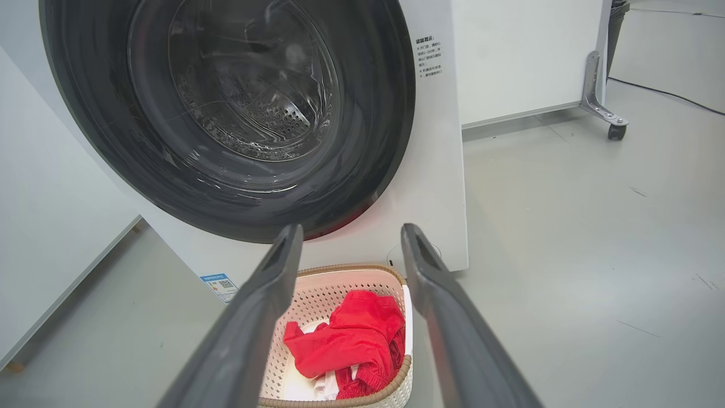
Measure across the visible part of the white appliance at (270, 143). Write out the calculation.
Actual span: about 62.1 cm
Endpoints: (80, 143), (461, 143)
Apparent span = 461 - 80 = 381 px
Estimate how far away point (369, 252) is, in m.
0.57
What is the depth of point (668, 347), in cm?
39.0
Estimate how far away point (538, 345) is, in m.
0.46
